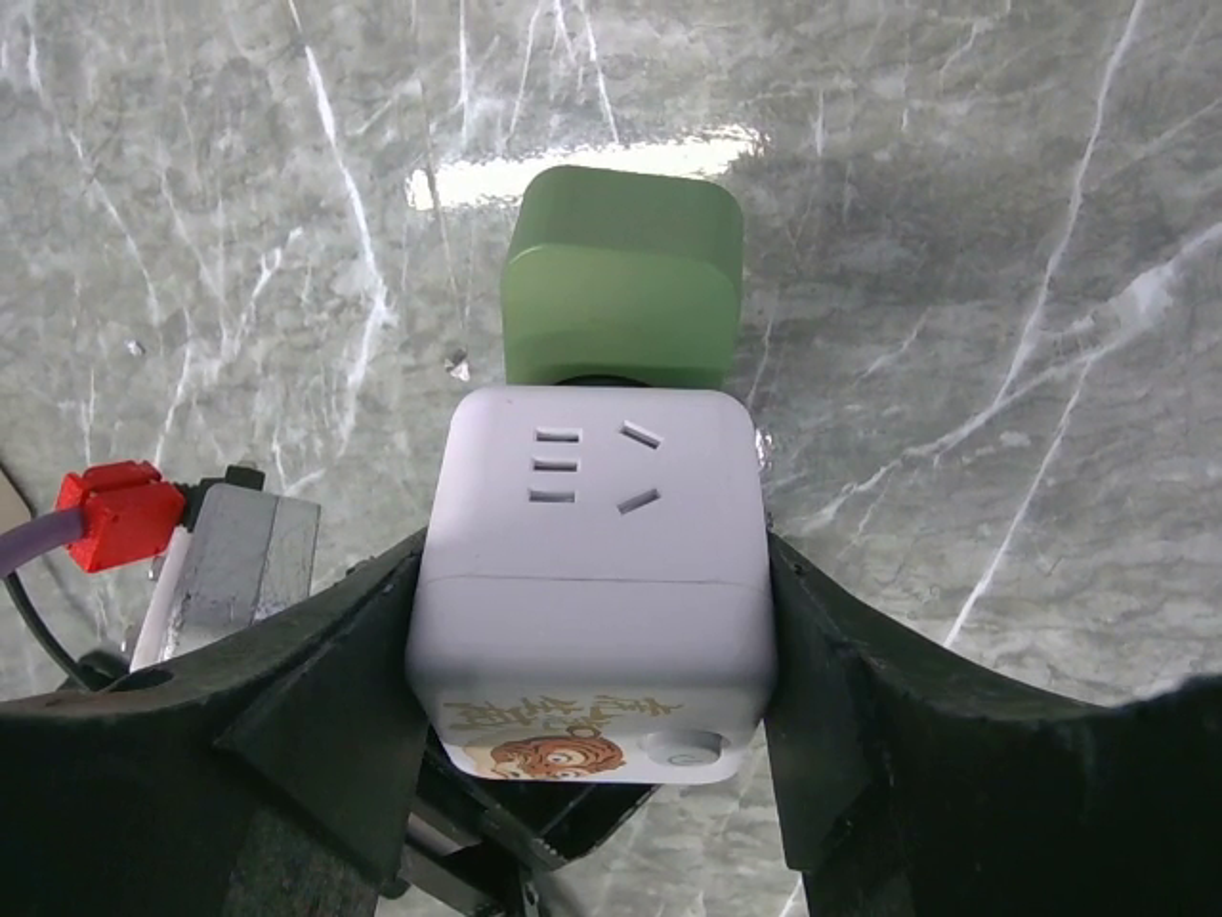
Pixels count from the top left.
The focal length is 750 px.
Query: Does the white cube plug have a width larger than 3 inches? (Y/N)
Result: N.
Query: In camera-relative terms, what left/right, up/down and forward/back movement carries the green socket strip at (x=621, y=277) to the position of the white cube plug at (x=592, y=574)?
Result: Left by 0.2 inches, down by 2.1 inches and back by 1.4 inches.
